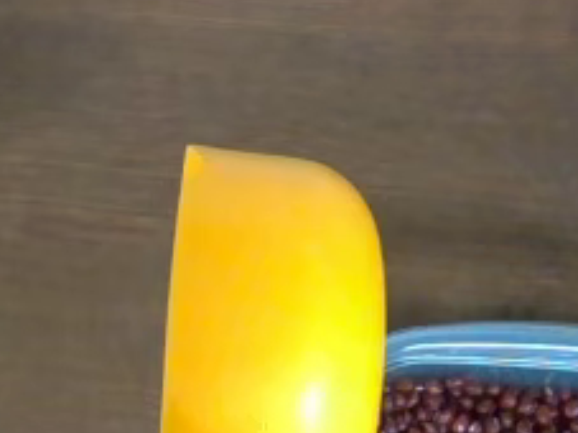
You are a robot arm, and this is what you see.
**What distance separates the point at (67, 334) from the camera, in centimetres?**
33.2

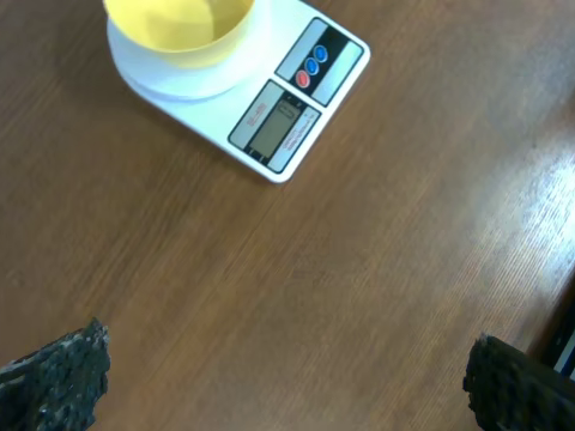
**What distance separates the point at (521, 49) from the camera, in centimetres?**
36.0

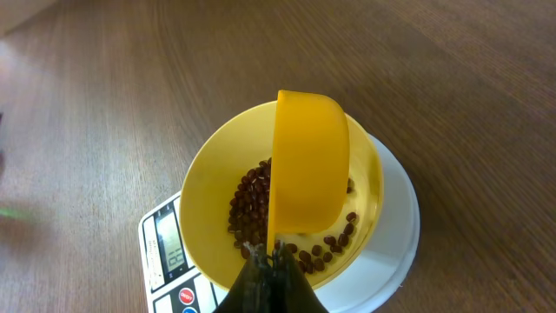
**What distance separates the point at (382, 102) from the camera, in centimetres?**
26.4

